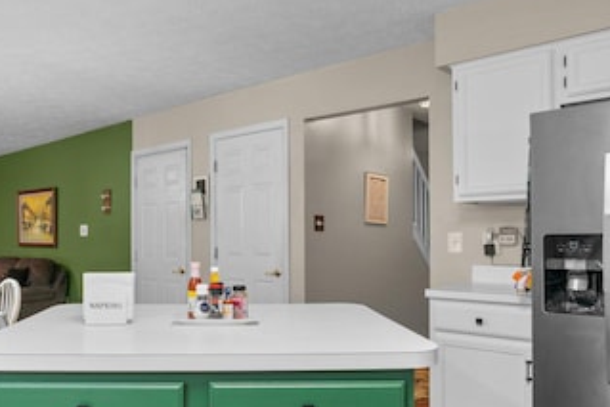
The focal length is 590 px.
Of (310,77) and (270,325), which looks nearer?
(270,325)

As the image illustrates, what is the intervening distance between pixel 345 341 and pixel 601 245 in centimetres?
135

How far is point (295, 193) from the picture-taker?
4.48 metres

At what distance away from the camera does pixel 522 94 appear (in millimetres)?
3070

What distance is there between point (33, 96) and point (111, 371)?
161 inches

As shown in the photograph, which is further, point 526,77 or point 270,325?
point 526,77

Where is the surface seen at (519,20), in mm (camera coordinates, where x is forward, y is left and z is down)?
(3125, -1036, -899)

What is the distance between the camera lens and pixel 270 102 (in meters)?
4.64

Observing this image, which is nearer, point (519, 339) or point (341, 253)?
point (519, 339)

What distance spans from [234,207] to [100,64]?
5.06 ft

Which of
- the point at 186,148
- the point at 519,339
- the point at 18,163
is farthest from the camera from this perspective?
the point at 18,163

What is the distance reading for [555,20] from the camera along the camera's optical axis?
3017 mm

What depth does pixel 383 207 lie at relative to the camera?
5.55 metres

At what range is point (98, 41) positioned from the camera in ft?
11.6

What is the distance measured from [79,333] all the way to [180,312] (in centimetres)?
55

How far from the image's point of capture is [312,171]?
4626 millimetres

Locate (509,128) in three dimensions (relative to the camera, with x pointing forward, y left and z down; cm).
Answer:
(309, -99, -36)

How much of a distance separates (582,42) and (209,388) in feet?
8.02

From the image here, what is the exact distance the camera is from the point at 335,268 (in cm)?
484

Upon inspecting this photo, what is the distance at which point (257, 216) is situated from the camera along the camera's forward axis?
183 inches

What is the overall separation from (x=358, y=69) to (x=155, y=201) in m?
2.36

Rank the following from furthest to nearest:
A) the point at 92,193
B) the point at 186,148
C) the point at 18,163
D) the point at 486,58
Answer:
the point at 18,163, the point at 92,193, the point at 186,148, the point at 486,58

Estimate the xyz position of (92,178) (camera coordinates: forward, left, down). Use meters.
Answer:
(6.14, 2.30, -0.27)
